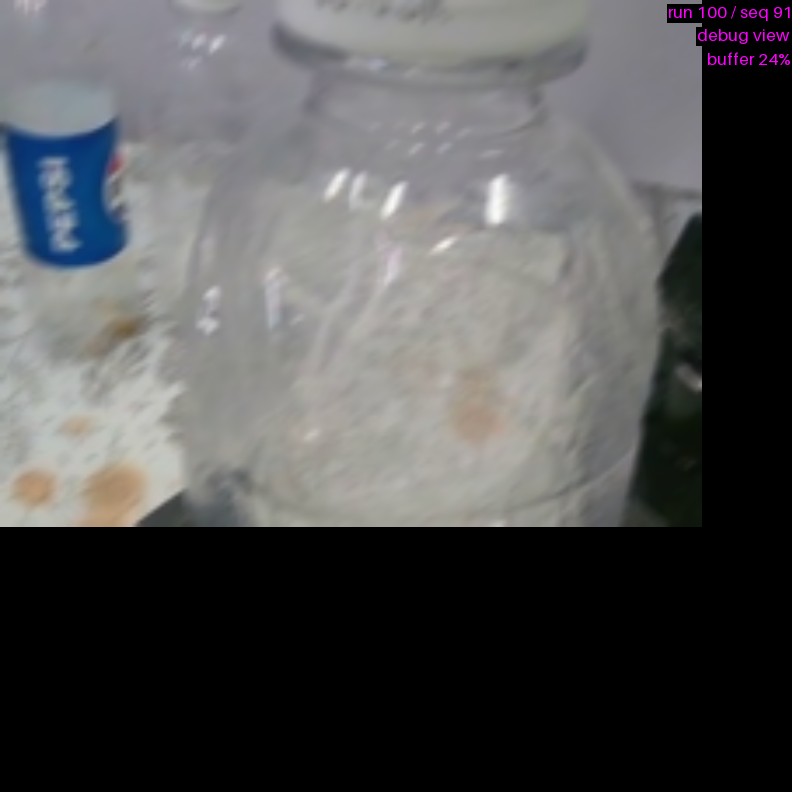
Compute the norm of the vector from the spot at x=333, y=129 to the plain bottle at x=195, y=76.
They're about 40.6 centimetres apart.
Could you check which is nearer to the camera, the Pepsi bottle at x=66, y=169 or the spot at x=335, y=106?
The spot at x=335, y=106 is nearer.
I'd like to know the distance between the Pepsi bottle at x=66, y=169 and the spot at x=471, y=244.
The distance is about 40.9 centimetres.
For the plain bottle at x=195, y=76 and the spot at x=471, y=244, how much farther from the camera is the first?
My estimate is 39.6 centimetres.
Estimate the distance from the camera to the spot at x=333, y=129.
Maybe 9.2 centimetres.
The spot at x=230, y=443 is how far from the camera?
I'd say 9.8 centimetres.
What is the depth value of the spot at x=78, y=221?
That's 48.2 centimetres.
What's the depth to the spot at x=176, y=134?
The spot at x=176, y=134 sits about 49.6 centimetres away.
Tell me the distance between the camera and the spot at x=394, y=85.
It's 8.7 centimetres away.
